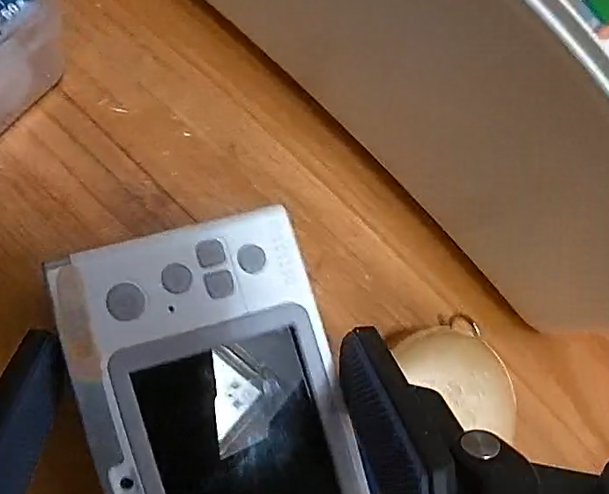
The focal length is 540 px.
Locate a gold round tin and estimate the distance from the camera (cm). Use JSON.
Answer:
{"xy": [455, 380], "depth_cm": 13.4}

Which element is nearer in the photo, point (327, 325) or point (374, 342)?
point (374, 342)

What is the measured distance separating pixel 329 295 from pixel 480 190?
0.157 feet

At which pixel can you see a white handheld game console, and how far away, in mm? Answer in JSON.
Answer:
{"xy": [223, 412], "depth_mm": 106}

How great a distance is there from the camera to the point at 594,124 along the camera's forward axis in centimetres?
8.9

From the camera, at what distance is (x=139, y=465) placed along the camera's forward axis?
9.8cm

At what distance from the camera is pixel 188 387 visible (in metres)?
0.104

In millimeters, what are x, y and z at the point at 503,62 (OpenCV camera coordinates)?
(39, -34, 94)

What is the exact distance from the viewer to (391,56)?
11.5 cm

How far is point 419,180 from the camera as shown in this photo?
14.5 cm

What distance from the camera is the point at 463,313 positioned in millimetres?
147

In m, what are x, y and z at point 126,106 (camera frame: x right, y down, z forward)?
(-0.047, -0.037, 0.137)

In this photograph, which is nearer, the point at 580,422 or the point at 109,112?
the point at 109,112

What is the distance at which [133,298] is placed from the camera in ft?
0.341

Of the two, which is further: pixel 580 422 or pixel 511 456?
pixel 580 422

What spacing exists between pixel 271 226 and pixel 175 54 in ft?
0.210

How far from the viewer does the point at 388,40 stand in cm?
11.2

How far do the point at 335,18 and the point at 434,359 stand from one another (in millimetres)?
86

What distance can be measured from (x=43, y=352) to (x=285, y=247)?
55 millimetres
